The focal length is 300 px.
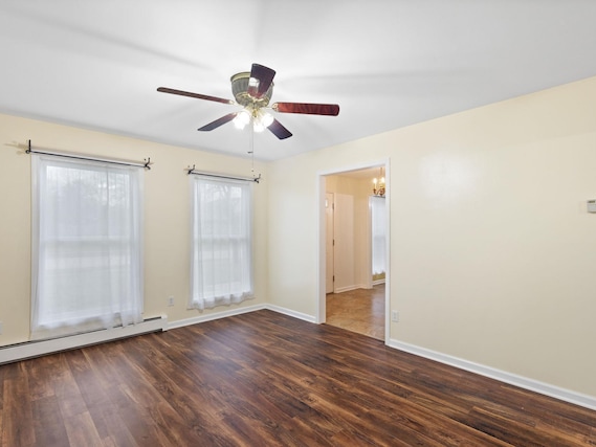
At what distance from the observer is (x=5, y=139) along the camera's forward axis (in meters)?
3.19

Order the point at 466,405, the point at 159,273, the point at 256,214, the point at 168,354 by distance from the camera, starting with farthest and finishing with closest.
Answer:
the point at 256,214, the point at 159,273, the point at 168,354, the point at 466,405

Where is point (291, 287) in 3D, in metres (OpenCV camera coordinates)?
(-0.09, 1.03, 4.82)

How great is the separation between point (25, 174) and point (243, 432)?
3429 mm

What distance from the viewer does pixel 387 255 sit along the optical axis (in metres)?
3.52

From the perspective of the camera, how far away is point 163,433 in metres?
2.03

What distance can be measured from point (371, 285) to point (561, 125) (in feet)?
16.6

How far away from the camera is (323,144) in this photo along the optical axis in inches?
165

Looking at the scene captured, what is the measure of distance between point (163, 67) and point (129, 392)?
2.62 m

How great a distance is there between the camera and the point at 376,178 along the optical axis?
22.8 feet

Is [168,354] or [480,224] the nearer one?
[480,224]

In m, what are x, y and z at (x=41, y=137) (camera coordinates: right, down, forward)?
(-2.81, -0.94, 3.37)

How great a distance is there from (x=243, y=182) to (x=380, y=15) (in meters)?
3.58

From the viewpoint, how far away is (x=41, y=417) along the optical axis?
2235 mm

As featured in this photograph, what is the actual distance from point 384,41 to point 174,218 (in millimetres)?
3532

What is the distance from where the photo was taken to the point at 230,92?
2.62 metres

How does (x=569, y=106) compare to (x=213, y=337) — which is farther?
(x=213, y=337)

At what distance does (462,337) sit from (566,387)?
31.5 inches

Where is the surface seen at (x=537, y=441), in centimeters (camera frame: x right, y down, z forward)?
(155, 141, 187)

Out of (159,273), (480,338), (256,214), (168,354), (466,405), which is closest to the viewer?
(466,405)

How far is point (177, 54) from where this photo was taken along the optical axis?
2057mm

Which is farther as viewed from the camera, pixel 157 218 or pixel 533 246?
pixel 157 218

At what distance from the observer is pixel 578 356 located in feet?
7.37
